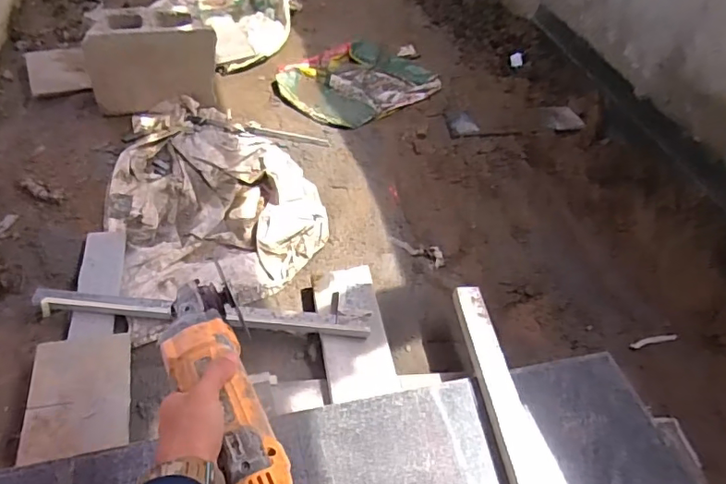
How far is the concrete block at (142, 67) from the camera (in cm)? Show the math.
Opposite edges: (83, 62), (216, 62)
Actual span ~ 30.6 cm
Apparent span = 216 - 83 = 133 px
Focal length ~ 510 px
Distance from the camera = focal length * actual span / apparent span = 510 * 30.6 / 133 = 117.3 cm
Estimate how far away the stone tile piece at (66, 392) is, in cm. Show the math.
Opposite edges: (71, 339), (71, 457)
Actual span ~ 17.1 cm
Apparent span = 457 - 339 = 118 px
Distance from the camera = focal length * actual span / apparent span = 510 * 17.1 / 118 = 73.9 cm
